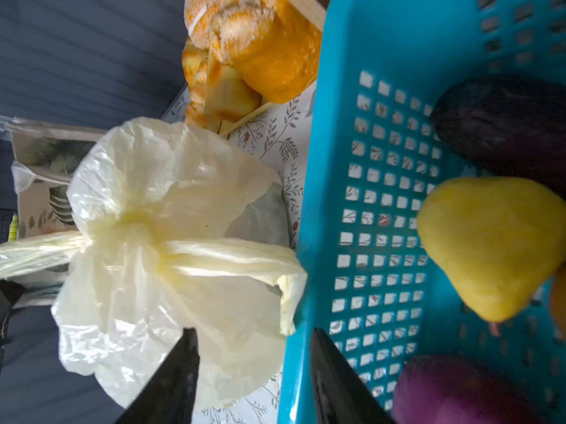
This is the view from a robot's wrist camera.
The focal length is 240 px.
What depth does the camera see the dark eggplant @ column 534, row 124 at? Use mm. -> 114 mm
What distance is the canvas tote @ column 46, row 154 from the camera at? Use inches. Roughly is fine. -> 11 in
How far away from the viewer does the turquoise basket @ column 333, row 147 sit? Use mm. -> 113 mm
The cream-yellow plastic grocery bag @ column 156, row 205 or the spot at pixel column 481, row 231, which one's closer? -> The spot at pixel column 481, row 231
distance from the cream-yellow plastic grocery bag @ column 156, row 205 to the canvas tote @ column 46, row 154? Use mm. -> 255 mm
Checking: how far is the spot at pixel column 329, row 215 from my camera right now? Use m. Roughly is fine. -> 0.12 m
